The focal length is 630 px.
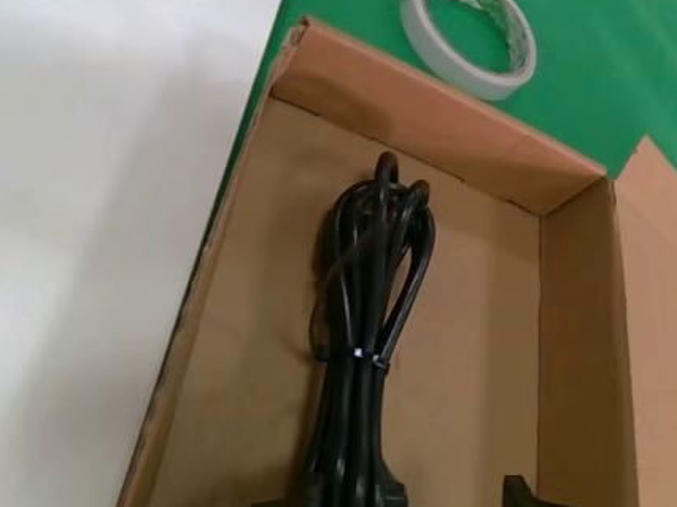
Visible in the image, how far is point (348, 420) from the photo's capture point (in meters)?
0.217

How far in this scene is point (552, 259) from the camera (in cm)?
33.5

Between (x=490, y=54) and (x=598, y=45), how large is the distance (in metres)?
0.121

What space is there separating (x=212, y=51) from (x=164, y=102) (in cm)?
4.0

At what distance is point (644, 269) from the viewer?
311 millimetres

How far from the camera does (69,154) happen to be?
0.248 m

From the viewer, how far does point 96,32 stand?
10.81 inches

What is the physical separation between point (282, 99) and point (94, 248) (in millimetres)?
116

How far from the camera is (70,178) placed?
0.245 m

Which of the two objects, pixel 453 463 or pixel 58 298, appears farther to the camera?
pixel 453 463

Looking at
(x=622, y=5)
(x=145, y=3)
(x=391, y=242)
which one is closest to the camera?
(x=391, y=242)

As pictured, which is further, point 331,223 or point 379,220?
point 331,223

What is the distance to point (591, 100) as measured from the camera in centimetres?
42.7

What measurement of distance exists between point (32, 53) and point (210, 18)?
0.276ft

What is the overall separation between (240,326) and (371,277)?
0.189 ft

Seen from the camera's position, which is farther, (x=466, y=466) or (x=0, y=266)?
(x=466, y=466)

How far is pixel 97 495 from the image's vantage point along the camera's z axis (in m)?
0.207

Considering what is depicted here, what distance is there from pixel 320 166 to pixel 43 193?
12.0cm

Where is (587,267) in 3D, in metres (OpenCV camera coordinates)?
(0.128, 0.007, 0.311)

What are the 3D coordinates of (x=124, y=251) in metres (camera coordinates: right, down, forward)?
(-0.081, -0.001, 0.243)

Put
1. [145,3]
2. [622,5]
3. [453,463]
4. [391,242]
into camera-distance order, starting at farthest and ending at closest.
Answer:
[622,5], [145,3], [453,463], [391,242]

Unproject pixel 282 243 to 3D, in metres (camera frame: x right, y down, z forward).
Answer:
(-0.024, -0.004, 0.275)

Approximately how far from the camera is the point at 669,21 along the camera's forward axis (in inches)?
20.85
